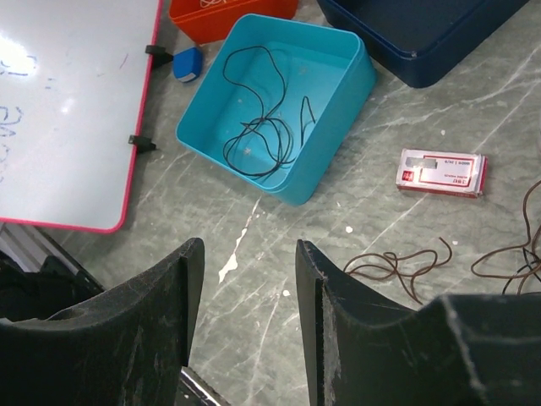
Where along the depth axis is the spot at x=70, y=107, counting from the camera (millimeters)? approx. 532 mm
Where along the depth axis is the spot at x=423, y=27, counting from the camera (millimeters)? approx. 395 mm
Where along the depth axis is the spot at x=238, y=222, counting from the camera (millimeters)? approx. 447 mm
